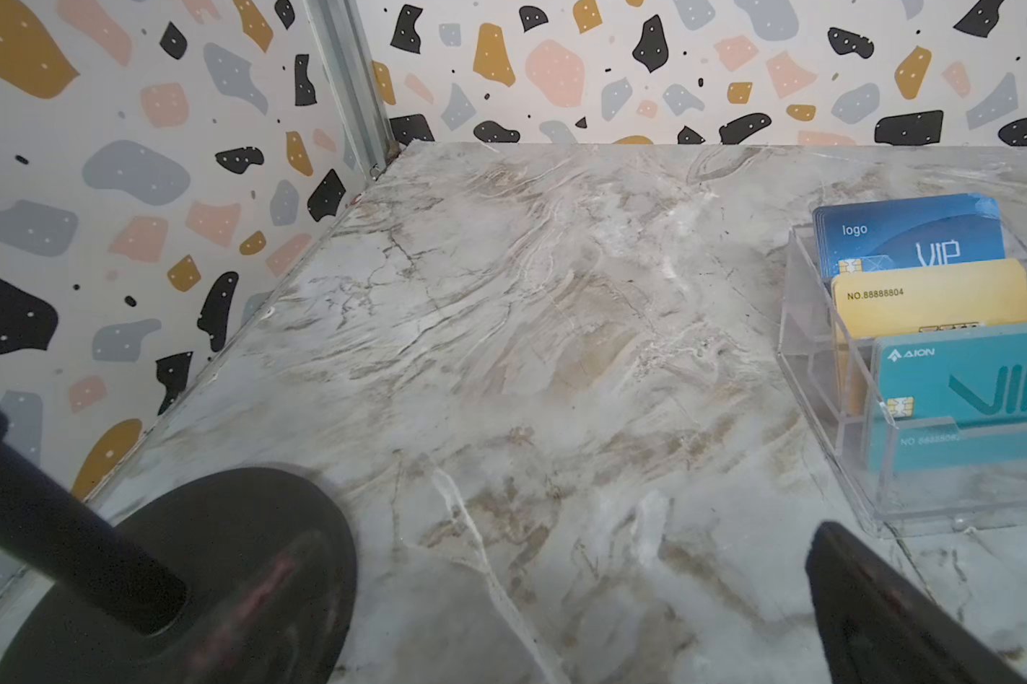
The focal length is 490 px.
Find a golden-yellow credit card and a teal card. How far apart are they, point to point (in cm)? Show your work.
Golden-yellow credit card: pixel (978, 292), depth: about 21.4 cm
Teal card: pixel (983, 376), depth: about 19.4 cm
Offset in the image plane: about 3.4 cm
Depth offset = 21.4 - 19.4 = 2.0 cm
Total distance = sqrt(offset in the image plane^2 + depth offset^2) = sqrt(3.4^2 + 2.0^2) = 3.9 cm
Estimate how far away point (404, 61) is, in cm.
48.2
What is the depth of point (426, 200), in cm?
41.4
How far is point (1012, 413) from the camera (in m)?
0.195
